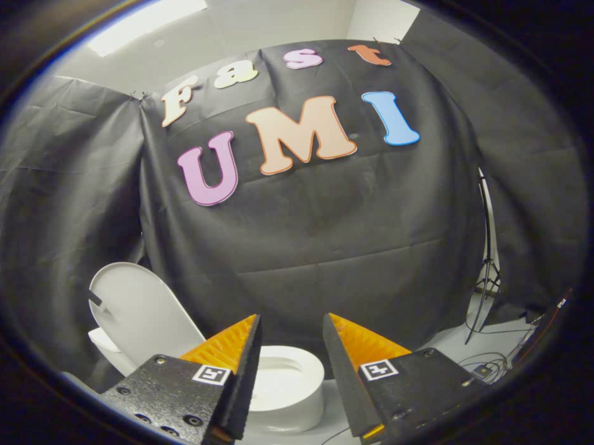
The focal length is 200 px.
[INFO] the booth wall at (x=326, y=246) camera distance: 62.6 cm
[INFO] sensor-to-point at (x=393, y=141) distance: 58.5 cm
[INFO] depth to the point at (x=181, y=108): 72.8 cm
[INFO] the point at (x=125, y=244) depth (from camera): 61.1 cm
[INFO] the point at (x=375, y=137) distance from viewpoint: 60.0 cm
